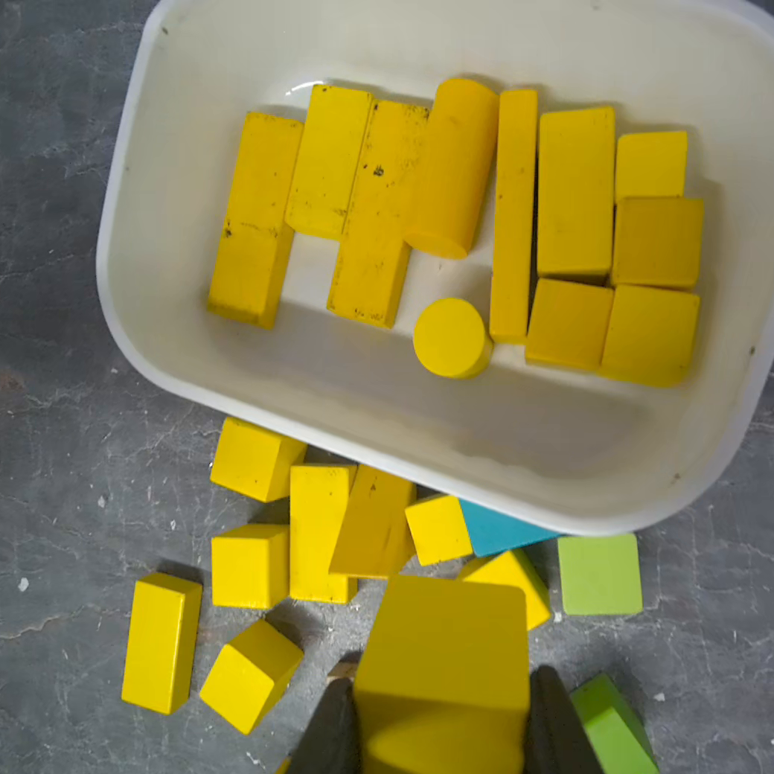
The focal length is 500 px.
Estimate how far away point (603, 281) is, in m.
0.205
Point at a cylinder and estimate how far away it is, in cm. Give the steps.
Pixel: (458, 150)
Edge pixels: (420, 160), (489, 176)
Apparent size = √((489 - 420)² + (176 - 160)²) = 71 px
True size ≈ 2.9 cm
Depth = focal length · true size / apparent size = 500 · 2.9 / 71 = 20.4 cm
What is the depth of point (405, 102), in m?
0.231
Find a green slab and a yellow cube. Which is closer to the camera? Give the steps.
Green slab: pixel (597, 560), depth ≈ 19.7 cm
Yellow cube: pixel (166, 597), depth ≈ 25.6 cm
Comparison: 19.7 < 25.6
Answer: green slab
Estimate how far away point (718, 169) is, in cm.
18.6
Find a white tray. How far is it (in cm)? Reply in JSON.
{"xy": [583, 454], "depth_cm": 21.9}
